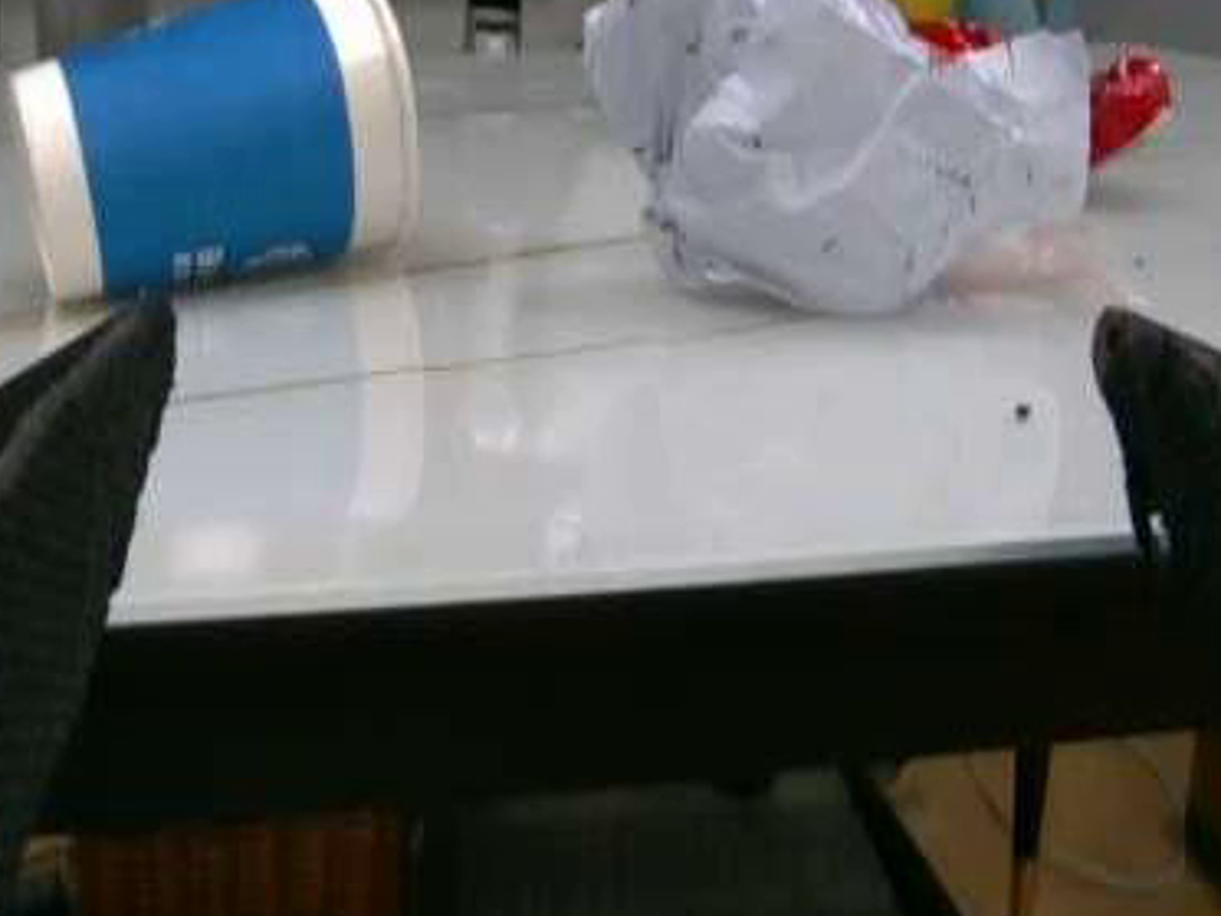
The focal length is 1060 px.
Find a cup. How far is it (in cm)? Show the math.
Pixel: (218, 126)
Endpoints: (29, 159), (410, 92)
Apparent size = √((410 − 29)² + (159 − 92)²) = 387 px
True size ≈ 11.9 cm
Depth = focal length × true size ÷ apparent size = 1060 × 11.9 ÷ 387 = 32.6 cm
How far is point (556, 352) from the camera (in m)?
0.31
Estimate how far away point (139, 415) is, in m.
0.11
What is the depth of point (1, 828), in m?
0.08
